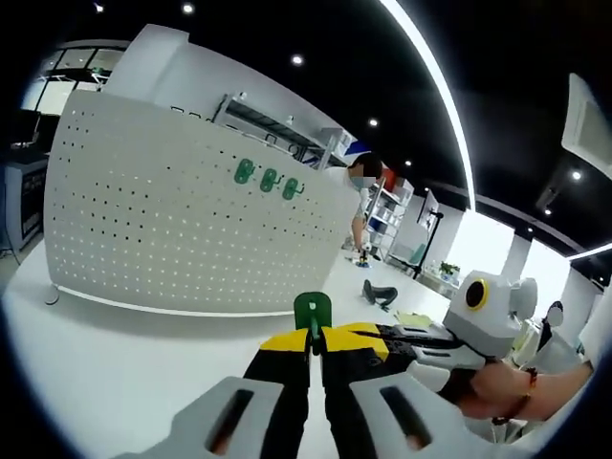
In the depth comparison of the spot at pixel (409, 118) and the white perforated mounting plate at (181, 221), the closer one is the white perforated mounting plate at (181, 221).
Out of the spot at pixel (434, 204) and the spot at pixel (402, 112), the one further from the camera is the spot at pixel (402, 112).
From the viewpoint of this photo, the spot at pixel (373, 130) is 3.6 m away.
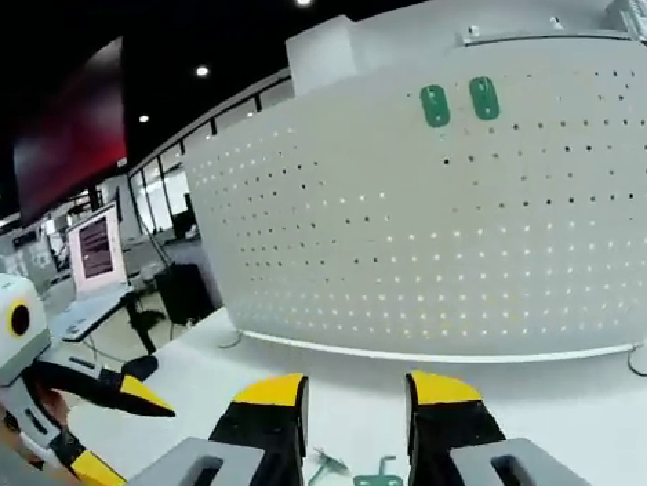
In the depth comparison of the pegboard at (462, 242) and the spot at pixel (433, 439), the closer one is the spot at pixel (433, 439).
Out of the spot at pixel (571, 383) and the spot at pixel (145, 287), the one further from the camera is the spot at pixel (145, 287).
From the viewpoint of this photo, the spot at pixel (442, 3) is 1.9 m away.
